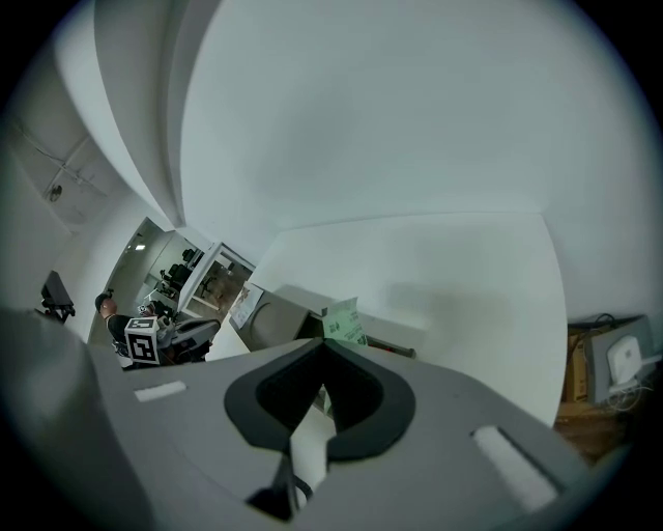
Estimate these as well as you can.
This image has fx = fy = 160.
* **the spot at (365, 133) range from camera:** 0.214 metres.
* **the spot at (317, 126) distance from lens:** 0.233 metres.
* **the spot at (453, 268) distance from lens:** 0.206 metres.
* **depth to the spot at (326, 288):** 0.331 metres.
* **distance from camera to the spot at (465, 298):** 0.174 metres.
